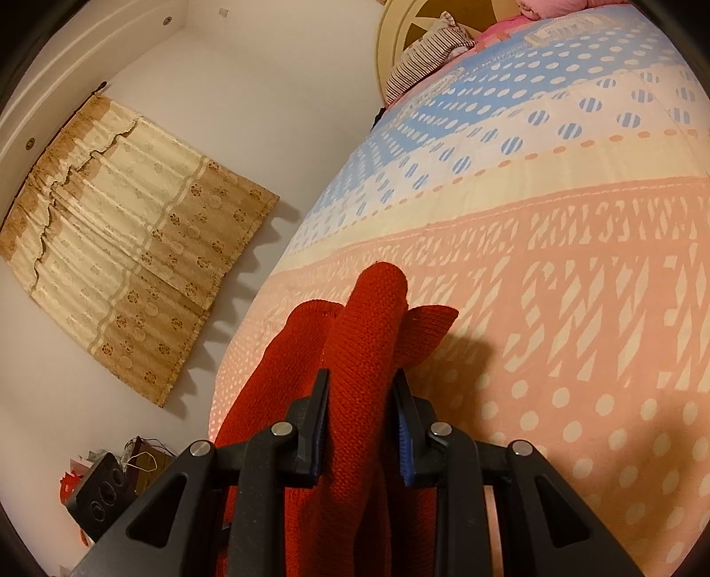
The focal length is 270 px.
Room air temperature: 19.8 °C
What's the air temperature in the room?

The room air temperature is 19.8 °C.

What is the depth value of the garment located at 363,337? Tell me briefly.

Approximately 99 millimeters.

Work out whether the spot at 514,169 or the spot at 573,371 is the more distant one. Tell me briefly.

The spot at 514,169 is the farther one.

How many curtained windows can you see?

There is one curtained window, on the left.

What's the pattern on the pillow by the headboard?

The pillow by the headboard has stripes.

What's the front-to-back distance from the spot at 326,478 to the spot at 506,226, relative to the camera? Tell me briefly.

The spot at 506,226 sits 114 millimeters further back.

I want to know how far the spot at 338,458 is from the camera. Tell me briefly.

Roughly 77 millimeters.

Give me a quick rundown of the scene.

It's a tilted view of a bedroom, with black gripper fingers holding up a red knitted cloth item in front of a bed. The bed has a peach, cream and blue patterned cover, with pillows at the far end. A floral curtain hangs on the pale wall to the left, with a dark object with round parts below it.

